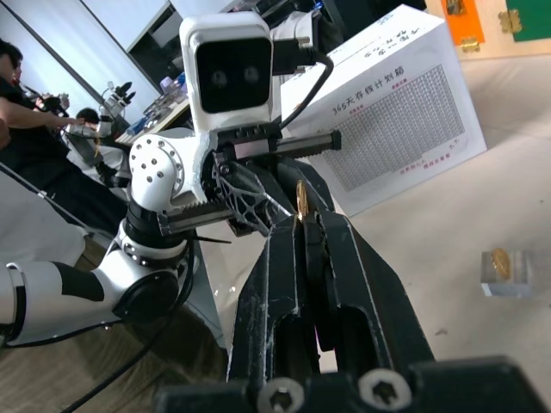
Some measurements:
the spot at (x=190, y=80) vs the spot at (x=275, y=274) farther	spot at (x=190, y=80)
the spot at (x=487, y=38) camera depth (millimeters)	440
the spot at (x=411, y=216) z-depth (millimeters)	358
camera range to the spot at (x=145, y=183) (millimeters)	292
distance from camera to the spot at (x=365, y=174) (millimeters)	368
